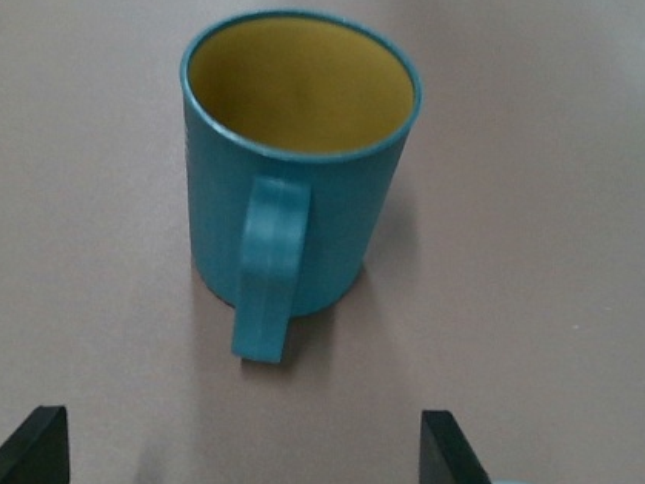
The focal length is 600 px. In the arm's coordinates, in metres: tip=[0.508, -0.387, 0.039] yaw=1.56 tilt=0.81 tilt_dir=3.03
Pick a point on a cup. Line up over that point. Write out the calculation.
Cup: at (302, 102)
Spot straight below the gripper: (241, 470)
Offset right in the image ~ 0.019 m
Offset up in the image ~ 0.127 m
Image right, in the arm's axes = (cos(yaw), sin(yaw)) = (cos(1.56), sin(1.56)) = (0.011, 1.000)
Image up, in the arm's axes = (-sin(yaw), cos(yaw)) = (-1.000, 0.011)
Move = offset right * image right + offset up * image up = 0.019 * (0.011, 1.000) + 0.127 * (-1.000, 0.011) = (-0.127, 0.020) m
Goal = tip + move = (0.508, -0.387) + (-0.127, 0.020) = (0.381, -0.367) m
Length of the move = sqrt((-0.127)**2 + 0.020**2) = 0.129 m
Already lined up (within 0.02 m)? 0.129 >= 0.02, so no
